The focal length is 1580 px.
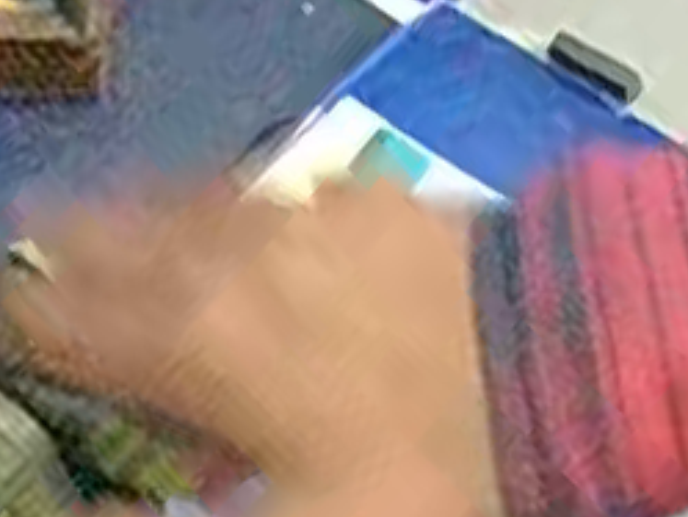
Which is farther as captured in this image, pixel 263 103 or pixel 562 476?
pixel 263 103

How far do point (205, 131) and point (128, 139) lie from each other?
0.032 metres

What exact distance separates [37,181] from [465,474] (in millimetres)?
410

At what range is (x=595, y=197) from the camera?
27.2 centimetres

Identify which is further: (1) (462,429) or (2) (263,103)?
(2) (263,103)

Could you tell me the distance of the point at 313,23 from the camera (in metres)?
0.698

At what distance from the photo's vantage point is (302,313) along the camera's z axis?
0.282 metres

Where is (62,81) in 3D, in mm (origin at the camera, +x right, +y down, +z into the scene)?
(-113, -71, 649)

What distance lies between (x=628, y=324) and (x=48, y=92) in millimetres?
435

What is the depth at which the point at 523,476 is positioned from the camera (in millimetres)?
254

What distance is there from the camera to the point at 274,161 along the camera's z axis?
2.053 ft

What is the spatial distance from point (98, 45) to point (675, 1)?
25.0 cm

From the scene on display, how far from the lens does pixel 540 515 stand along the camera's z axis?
255 mm

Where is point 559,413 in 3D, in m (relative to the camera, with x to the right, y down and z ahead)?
(0.034, 0.025, 0.251)

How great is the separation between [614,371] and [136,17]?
1.535 feet

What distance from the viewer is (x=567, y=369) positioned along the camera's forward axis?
25.0cm

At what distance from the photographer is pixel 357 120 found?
62.6 centimetres

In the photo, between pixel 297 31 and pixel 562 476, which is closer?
pixel 562 476

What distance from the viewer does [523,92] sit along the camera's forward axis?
0.645 m

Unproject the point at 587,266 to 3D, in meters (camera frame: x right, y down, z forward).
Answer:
(0.040, 0.001, 0.261)

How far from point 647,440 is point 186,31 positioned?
0.468 meters
